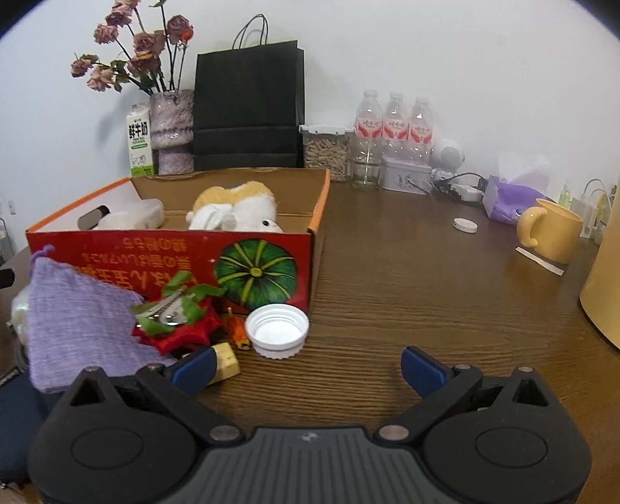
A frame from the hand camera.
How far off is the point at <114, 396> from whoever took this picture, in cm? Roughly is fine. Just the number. 6
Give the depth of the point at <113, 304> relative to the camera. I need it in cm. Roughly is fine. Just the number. 17
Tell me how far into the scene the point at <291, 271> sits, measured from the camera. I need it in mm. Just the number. 192
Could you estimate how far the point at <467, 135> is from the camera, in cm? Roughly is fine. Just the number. 60
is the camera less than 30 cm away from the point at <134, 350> Yes.
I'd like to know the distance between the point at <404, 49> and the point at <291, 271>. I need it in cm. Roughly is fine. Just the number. 69
